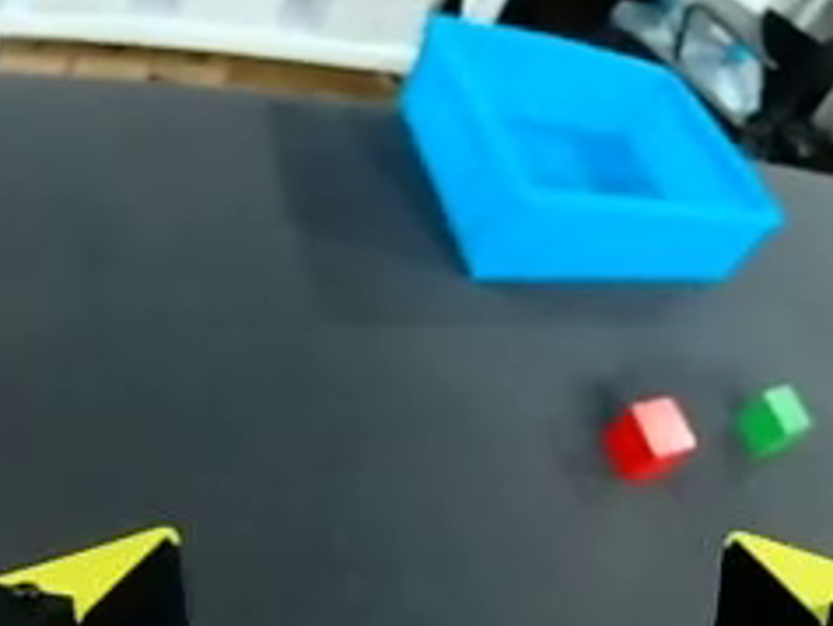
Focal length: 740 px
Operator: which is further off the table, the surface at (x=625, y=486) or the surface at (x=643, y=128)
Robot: The surface at (x=643, y=128)
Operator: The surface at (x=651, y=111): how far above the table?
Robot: 38 mm
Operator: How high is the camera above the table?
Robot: 264 mm
